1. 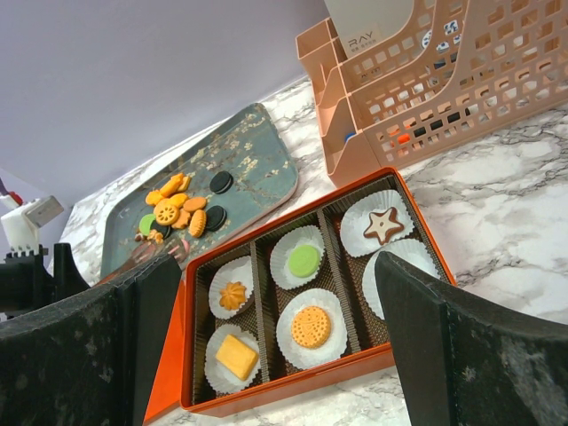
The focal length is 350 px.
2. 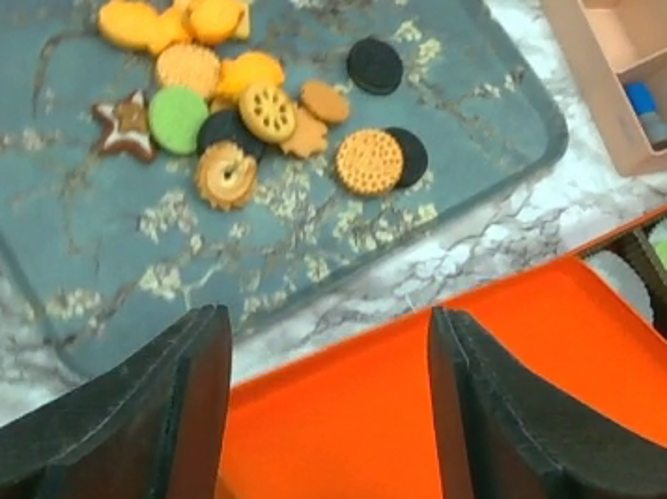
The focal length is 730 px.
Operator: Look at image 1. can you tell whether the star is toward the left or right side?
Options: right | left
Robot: right
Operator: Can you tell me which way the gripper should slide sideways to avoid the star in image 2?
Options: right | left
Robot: right
